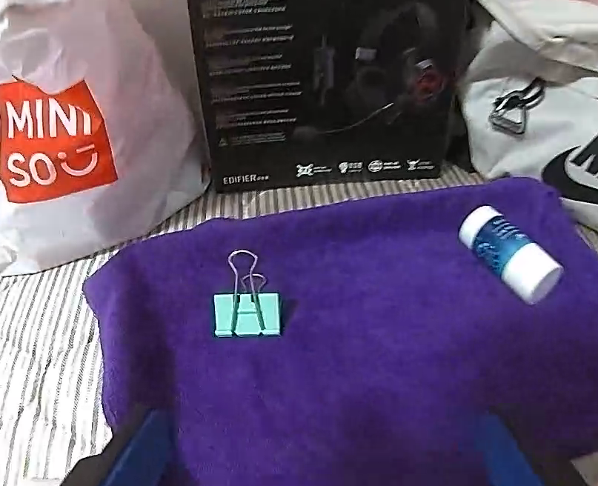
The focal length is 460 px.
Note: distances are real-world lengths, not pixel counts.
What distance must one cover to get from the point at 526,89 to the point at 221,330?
1.041 ft

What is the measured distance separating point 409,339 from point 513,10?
0.860 feet

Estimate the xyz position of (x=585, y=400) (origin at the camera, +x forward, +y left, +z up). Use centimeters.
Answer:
(23.1, -17.8, -9.5)

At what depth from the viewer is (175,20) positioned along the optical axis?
1.054 ft

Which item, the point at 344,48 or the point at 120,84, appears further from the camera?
the point at 344,48

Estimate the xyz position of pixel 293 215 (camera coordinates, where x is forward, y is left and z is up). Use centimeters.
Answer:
(32.4, 0.4, 1.9)

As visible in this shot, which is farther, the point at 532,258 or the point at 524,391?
the point at 532,258

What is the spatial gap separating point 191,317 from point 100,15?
20.2 centimetres

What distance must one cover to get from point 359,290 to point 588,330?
0.169m

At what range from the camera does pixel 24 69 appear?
20.8 centimetres

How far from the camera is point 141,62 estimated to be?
275 mm

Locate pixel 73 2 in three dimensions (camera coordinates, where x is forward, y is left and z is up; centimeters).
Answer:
(21.0, 12.8, 13.9)

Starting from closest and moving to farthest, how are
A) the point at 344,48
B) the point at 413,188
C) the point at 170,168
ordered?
the point at 344,48 → the point at 170,168 → the point at 413,188

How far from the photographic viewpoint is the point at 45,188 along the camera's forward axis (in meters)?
0.278

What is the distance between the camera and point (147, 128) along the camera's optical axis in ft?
1.001

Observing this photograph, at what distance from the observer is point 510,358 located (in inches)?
10.26

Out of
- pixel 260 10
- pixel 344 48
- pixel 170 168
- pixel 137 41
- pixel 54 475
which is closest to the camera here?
pixel 54 475

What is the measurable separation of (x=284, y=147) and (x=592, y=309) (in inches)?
10.92

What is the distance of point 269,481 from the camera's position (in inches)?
8.43

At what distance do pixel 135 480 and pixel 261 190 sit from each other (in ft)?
1.122

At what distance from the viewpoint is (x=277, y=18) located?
0.304 metres

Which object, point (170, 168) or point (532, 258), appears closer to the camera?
point (532, 258)

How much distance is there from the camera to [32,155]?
260mm
